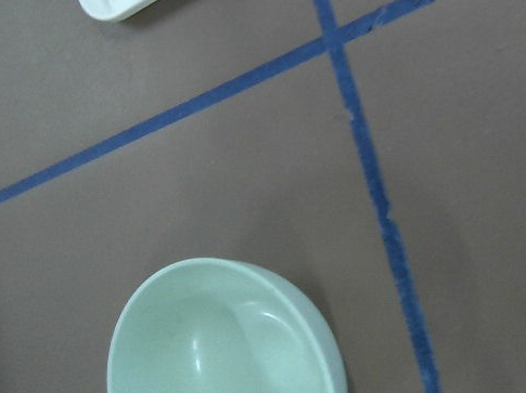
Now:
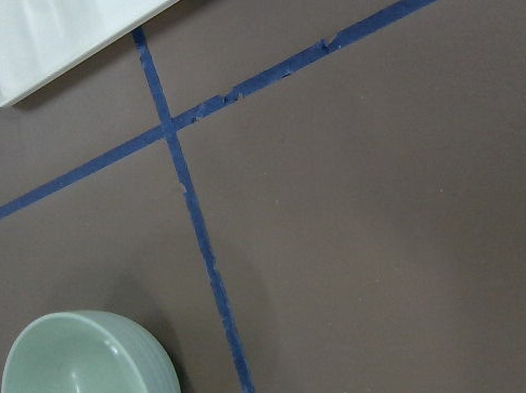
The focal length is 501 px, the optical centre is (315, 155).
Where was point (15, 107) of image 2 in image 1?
[127, 23]
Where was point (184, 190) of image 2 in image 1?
[351, 117]
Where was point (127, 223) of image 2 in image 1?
[267, 160]
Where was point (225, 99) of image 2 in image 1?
[416, 0]
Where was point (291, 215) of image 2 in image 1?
[510, 148]
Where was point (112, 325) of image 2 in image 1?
[267, 278]
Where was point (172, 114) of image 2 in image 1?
[340, 22]
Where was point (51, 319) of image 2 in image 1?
[186, 267]
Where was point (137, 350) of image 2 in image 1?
[303, 311]
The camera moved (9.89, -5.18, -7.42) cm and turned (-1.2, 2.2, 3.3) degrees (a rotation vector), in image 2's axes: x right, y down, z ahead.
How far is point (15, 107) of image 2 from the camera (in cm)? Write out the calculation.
Match in image 1: (127, 23)
Lens distortion: small
With the camera's turn undone = (127, 23) rotated by (1.2, -2.2, -3.3) degrees = (96, 21)
Shift in y = 21 - 107 = -86 px
Pixels from centre = 21 - 155 = -134 px
Depth = (focal length * move down - pixels from centre * move ahead) / shift = (501 * (-5.18) - (-134) * (-7.42)) / (-86) = (-2595.18 - 994.28) / (-86) = -3589.46 / (-86) = 41.7 cm
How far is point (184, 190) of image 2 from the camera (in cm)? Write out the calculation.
Match in image 1: (351, 117)
Lens distortion: small
With the camera's turn undone = (351, 117) rotated by (1.2, -2.2, -3.3) degrees = (329, 105)
Shift in x = 329 - 184 = 145 px
Pixels from centre = 329 - 315 = 14 px
Depth = (focal length * move right - pixels from centre * move ahead) / shift = (501 * 9.89 - 14 * (-7.42)) / 145 = (4954.89 - (-103.88)) / 145 = 5058.77 / 145 = 34.9 cm
